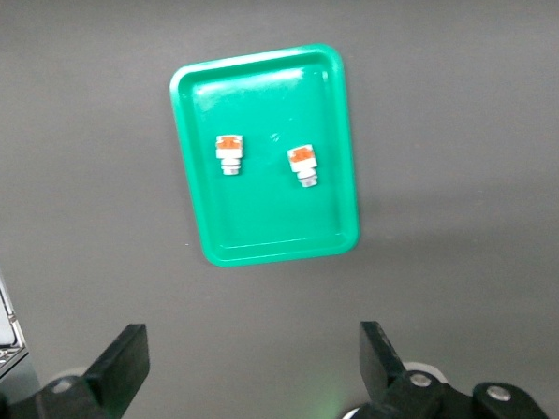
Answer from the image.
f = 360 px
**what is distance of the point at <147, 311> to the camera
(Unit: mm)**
690

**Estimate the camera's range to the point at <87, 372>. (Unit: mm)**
115

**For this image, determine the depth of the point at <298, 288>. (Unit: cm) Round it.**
66

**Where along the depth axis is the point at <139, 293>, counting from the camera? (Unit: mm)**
680

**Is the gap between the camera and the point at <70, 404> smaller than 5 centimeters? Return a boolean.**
False

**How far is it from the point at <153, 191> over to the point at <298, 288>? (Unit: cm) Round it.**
31

